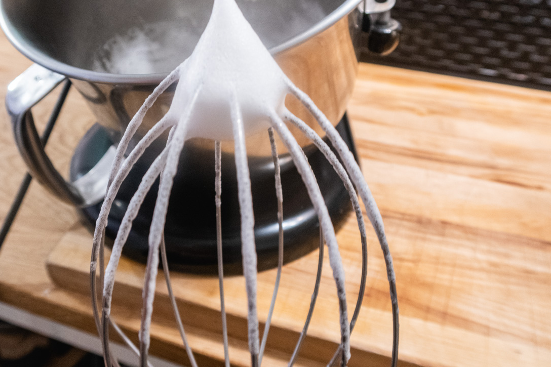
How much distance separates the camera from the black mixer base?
~40.6 cm.

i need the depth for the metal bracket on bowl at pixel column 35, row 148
~37.2 cm.

